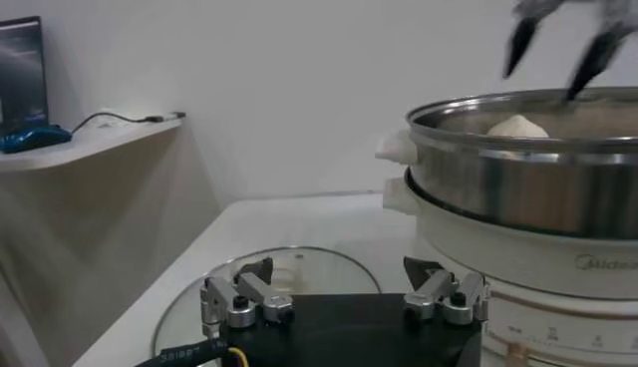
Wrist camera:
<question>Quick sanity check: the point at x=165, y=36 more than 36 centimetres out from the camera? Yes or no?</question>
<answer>yes</answer>
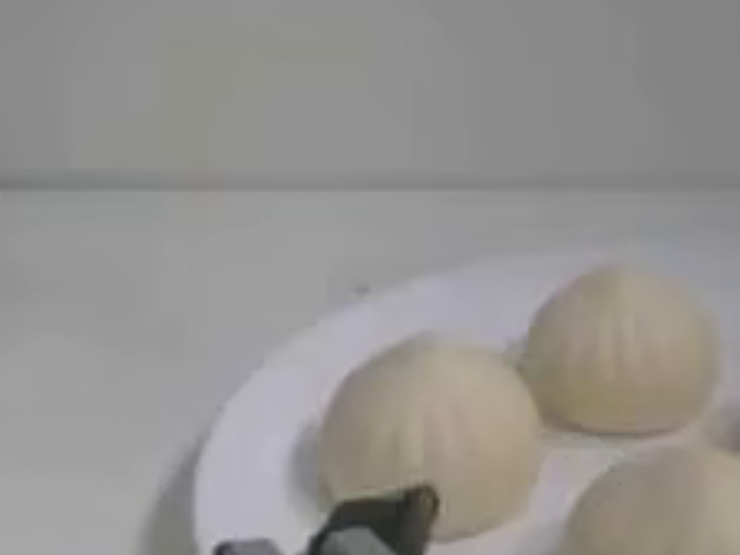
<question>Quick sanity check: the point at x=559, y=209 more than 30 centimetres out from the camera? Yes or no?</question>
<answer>yes</answer>
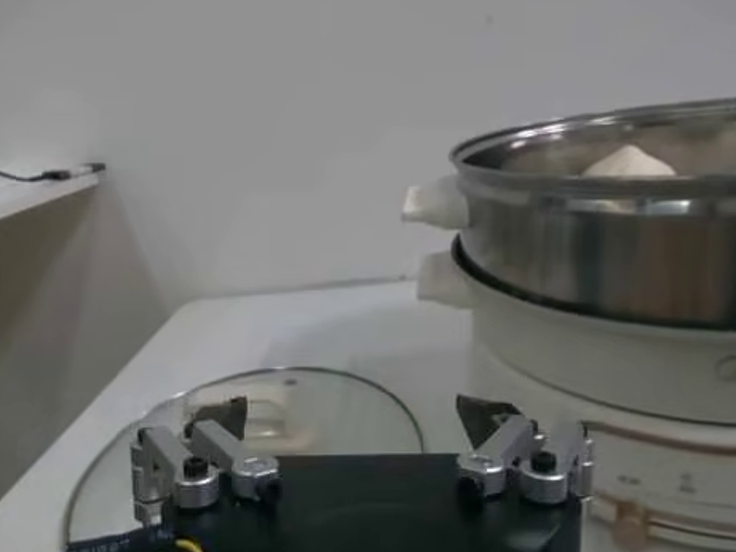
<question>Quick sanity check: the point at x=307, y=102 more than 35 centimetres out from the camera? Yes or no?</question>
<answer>yes</answer>
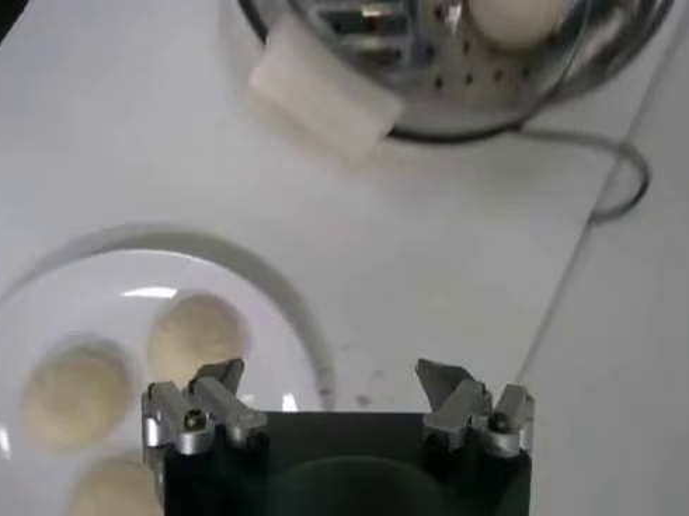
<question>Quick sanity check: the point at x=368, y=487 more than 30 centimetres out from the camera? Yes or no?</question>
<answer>no</answer>
